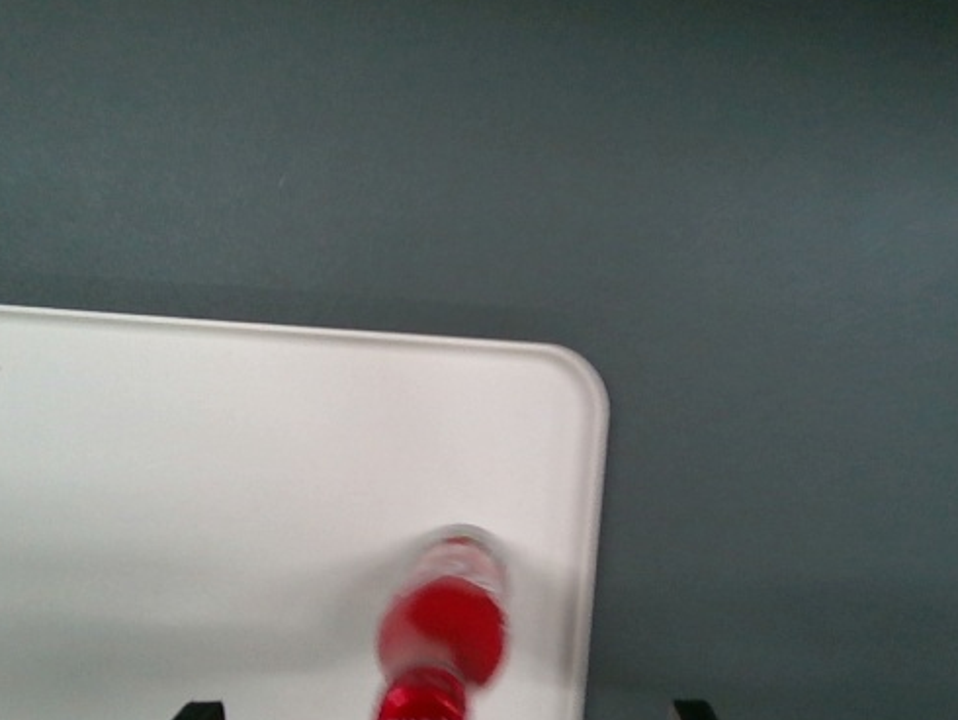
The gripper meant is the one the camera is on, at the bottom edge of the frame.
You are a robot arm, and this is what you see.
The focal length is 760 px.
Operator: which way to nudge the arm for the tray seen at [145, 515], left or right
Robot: Left
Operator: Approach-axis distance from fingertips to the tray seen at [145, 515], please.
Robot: 9.5 in
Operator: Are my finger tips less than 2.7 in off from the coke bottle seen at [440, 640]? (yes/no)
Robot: No
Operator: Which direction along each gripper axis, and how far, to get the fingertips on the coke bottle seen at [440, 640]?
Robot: Left: 0.3 in, down: 0.8 in, forward: 3.8 in
